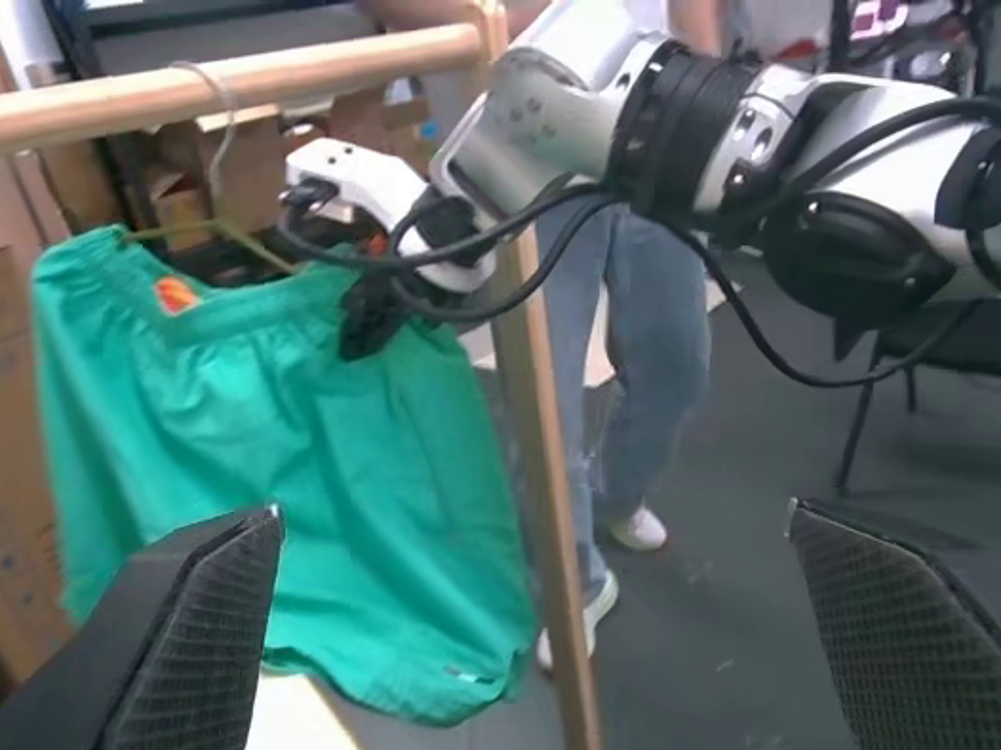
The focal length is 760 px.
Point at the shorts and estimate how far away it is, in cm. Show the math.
Pixel: (305, 495)
Edge pixels: (42, 429), (520, 522)
Apparent span = sqrt((520 - 42)^2 + (522 - 429)^2) = 487 px
Actual span ≈ 28.9 cm
Depth = focal length * actual span / apparent span = 760 * 28.9 / 487 = 45.1 cm
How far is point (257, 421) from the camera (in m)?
0.45
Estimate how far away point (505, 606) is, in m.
0.48
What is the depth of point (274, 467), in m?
0.46
